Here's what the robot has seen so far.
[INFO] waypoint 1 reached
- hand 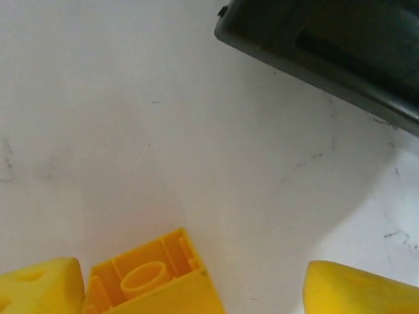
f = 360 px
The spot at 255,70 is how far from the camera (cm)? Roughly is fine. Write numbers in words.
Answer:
eleven centimetres
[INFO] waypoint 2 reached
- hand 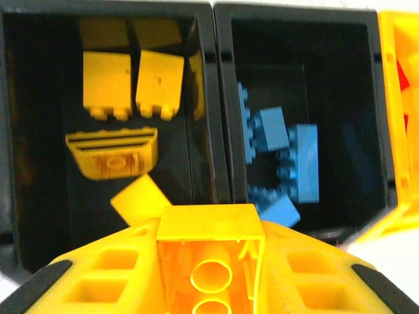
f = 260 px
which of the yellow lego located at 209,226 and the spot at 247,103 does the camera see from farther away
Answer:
the spot at 247,103
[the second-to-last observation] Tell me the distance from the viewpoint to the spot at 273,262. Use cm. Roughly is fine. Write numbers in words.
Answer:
twelve centimetres
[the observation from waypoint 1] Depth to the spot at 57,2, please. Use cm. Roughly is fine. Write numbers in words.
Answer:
ten centimetres
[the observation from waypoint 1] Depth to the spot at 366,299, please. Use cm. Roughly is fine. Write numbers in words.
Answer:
seven centimetres
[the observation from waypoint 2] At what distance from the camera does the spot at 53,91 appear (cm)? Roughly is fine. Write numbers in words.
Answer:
nineteen centimetres
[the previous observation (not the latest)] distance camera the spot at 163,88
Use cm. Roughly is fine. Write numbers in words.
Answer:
eleven centimetres
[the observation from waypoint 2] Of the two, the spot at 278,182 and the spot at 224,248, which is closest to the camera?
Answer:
the spot at 224,248
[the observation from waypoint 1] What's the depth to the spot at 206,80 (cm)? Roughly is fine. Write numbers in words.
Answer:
eleven centimetres
